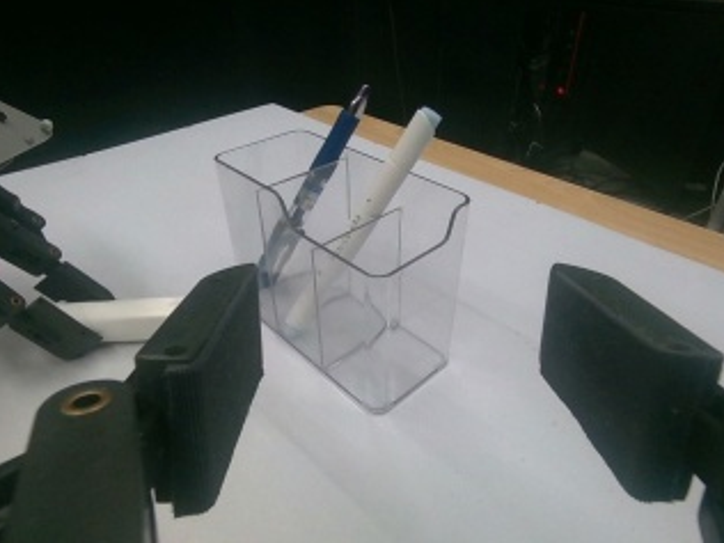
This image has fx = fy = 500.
true width of the organizer at 358,310 (inches): 5.2
straight-line distance the blue pen at 285,237 to the organizer at 358,310 (inches): 2.1
the organizer at 358,310 range from camera (inches): 8.6
